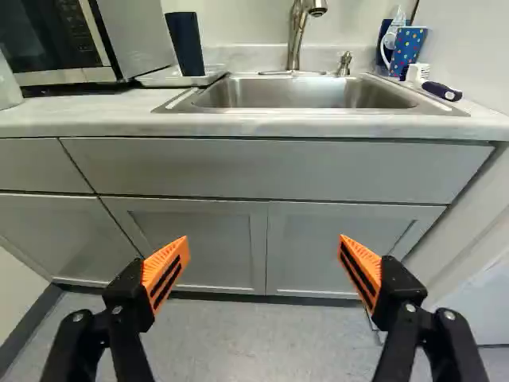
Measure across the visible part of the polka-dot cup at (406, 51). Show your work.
Actual size ≈ 7.6 cm
Opposite edges: (395, 49), (418, 54)
Size in pixels = √((418 - 395)² + (54 - 49)²) = 24 px
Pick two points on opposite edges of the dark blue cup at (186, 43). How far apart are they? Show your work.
Actual size ≈ 7.6 cm
Opposite edges: (173, 46), (200, 42)
Size in pixels = √((200 - 173)² + (46 - 42)²) = 27 px
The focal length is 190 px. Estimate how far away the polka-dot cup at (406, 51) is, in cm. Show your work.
Depth = focal length · actual size / size in pixels = 190 · 7.6 / 24 = 60.2 cm
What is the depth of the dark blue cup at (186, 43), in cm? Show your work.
Depth = focal length · actual size / size in pixels = 190 · 7.6 / 27 = 53.5 cm
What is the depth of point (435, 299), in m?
0.51
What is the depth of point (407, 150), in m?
0.37
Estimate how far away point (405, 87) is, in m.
0.52
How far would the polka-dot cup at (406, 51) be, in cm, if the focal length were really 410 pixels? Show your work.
Depth = focal length · actual size / size in pixels = 410 · 7.6 / 24 = 129.8 cm
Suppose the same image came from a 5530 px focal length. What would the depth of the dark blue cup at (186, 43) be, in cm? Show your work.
Depth = focal length · actual size / size in pixels = 5530 · 7.6 / 27 = 1556.6 cm
